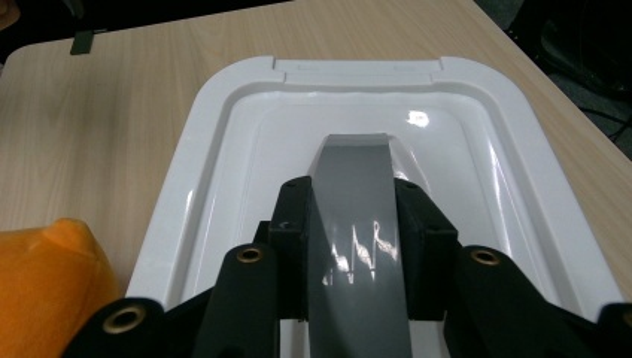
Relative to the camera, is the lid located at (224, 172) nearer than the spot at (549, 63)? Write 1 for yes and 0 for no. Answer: 1
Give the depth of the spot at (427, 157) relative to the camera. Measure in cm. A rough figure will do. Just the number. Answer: 14
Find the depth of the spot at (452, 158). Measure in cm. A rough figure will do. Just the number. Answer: 14
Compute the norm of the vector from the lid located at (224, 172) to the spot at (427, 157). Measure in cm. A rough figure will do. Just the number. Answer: 9
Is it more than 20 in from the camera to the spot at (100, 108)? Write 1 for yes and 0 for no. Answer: 0
